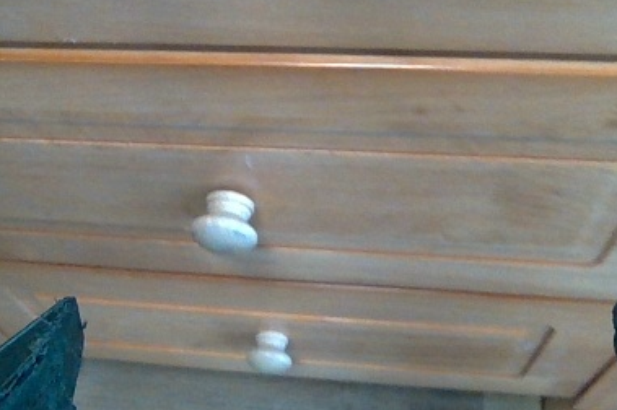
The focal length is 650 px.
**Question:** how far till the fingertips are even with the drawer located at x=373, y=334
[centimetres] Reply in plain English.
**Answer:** To be level with the drawer located at x=373, y=334, the gripper must still advance 18.3 centimetres.

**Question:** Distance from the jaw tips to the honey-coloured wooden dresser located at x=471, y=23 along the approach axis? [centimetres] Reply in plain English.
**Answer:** The remaining forward travel before the fingers are even with the honey-coloured wooden dresser located at x=471, y=23 is 8.9 centimetres.

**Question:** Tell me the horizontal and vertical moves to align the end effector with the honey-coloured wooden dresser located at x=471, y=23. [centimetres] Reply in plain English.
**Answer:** Aiming the tool tip at the honey-coloured wooden dresser located at x=471, y=23 without moving forward requires 4.0 centimetres right and 1.9 centimetres up.

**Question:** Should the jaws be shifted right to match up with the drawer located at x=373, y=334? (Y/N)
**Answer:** Y.

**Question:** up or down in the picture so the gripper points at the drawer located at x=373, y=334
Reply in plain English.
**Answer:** To point straight at the drawer located at x=373, y=334, the robot's hand shifts in its camera picture down.

